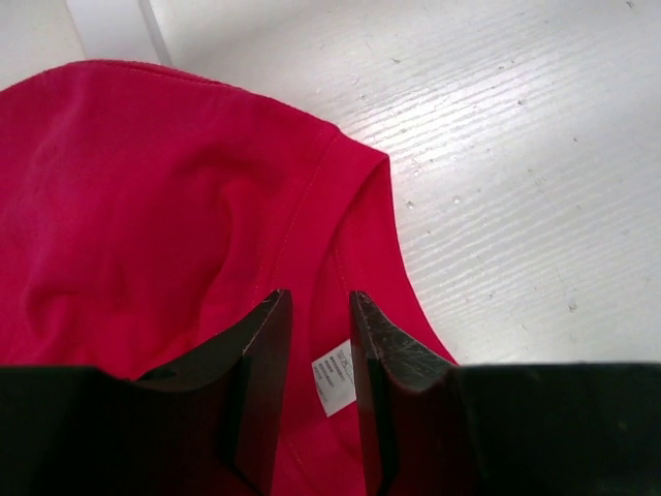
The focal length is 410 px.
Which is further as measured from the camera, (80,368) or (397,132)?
(397,132)

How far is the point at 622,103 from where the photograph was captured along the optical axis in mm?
171

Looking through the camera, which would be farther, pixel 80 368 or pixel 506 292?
pixel 506 292

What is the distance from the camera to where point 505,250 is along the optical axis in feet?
0.577

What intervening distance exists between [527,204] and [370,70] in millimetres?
91

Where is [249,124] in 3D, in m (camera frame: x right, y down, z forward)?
(-0.033, -0.051, 0.158)

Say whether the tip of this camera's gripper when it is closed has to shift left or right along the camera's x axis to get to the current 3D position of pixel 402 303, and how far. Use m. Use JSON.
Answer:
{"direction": "right", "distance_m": 0.036}

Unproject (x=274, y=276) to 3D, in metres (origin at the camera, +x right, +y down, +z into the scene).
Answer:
(-0.025, 0.009, 0.170)

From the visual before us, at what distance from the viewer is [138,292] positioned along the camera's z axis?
0.518 ft

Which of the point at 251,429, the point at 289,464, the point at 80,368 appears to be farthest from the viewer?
the point at 289,464

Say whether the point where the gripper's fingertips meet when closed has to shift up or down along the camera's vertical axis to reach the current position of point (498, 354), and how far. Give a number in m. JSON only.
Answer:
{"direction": "down", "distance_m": 0.028}

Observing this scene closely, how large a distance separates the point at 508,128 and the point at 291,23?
108mm

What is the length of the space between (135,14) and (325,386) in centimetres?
17.7

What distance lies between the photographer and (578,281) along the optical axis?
17.3 centimetres

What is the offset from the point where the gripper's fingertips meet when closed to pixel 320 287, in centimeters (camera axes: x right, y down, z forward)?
(0.0, -0.1, 2.7)

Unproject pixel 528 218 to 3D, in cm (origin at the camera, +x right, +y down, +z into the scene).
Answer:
(8.5, -1.5, 17.5)

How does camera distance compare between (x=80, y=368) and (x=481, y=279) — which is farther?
(x=481, y=279)

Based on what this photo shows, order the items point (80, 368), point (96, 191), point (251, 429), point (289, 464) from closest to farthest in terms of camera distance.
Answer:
point (80, 368) → point (251, 429) → point (96, 191) → point (289, 464)

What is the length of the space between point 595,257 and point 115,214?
0.643 ft

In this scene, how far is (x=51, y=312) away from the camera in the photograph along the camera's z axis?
0.156m

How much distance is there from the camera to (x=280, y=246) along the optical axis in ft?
0.561

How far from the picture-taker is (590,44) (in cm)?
17.2

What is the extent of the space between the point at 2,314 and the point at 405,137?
185 millimetres

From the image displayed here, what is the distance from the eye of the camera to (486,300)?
0.177m

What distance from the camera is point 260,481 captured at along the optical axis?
0.091m

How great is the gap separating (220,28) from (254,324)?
0.150m

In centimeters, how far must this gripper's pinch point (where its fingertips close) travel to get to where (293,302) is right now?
2.4
